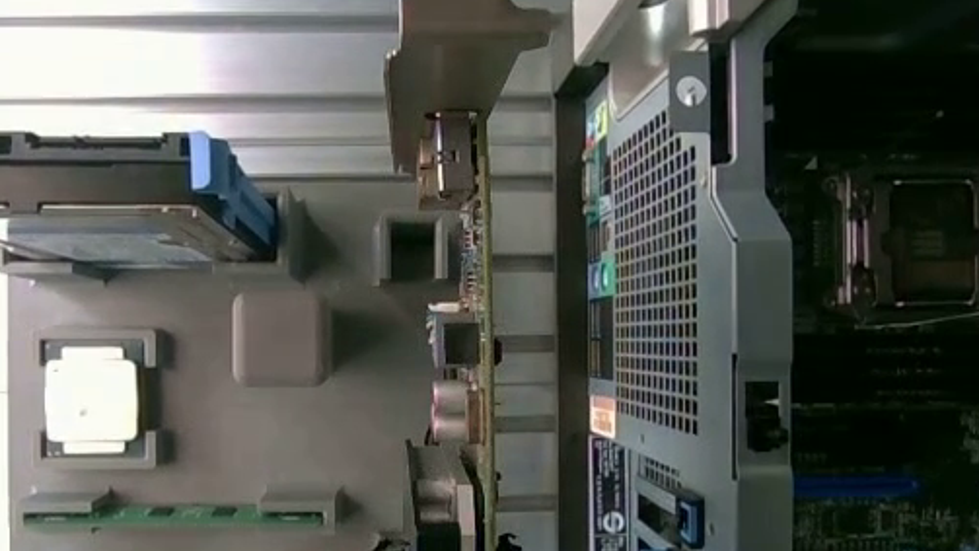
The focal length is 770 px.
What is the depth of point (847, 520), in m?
0.369
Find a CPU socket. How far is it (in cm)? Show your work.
Position in the image: (927, 232)
Endpoints: (923, 165), (925, 319)
Size in the image = √((925 - 923)² + (319 - 165)²) = 154 px
True size ≈ 7.4 cm
Distance = focal length × true size / size in the image = 770 × 7.4 / 154 = 37.0 cm
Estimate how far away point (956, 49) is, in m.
0.363
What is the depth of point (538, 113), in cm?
38.2
